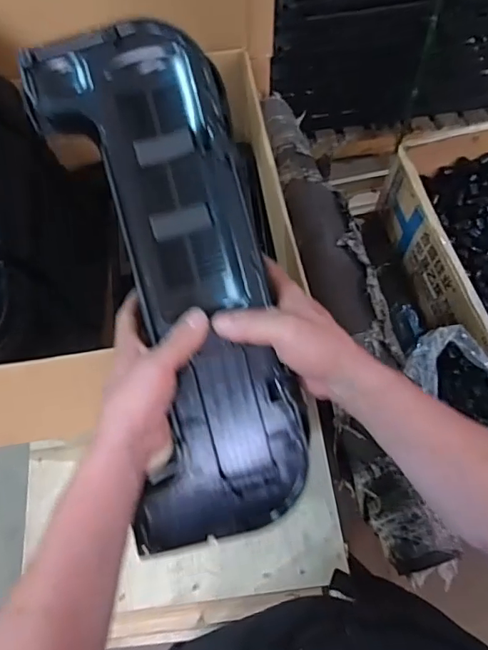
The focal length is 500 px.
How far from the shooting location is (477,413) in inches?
29.83

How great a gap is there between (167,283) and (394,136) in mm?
1714

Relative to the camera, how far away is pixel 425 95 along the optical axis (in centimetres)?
192.7

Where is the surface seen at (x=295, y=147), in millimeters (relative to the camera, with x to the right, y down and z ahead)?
(96, -328, 924)

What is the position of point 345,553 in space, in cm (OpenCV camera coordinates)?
(16.6, 37.3, 81.3)

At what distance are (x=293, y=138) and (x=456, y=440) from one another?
26.67 inches

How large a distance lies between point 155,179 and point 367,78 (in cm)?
171.3

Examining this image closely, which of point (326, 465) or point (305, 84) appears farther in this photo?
point (305, 84)

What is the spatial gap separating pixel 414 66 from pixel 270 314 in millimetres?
1641

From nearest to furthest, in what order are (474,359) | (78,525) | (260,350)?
(78,525), (260,350), (474,359)

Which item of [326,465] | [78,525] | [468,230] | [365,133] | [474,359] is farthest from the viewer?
[365,133]

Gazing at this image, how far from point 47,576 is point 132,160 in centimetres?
36.1

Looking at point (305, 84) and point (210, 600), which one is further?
point (305, 84)

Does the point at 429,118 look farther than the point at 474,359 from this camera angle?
Yes

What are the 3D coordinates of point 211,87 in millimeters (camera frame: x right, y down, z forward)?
(-29, -215, 451)

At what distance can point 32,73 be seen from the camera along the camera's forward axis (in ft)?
1.53

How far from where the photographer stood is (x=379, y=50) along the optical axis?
1.80 m

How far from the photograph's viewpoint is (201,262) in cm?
47.6

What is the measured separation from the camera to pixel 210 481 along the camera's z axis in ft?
1.56

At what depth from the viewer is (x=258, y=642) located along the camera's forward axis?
0.65 m

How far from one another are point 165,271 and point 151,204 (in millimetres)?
65

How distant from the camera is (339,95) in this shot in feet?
6.59

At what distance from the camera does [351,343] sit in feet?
1.43
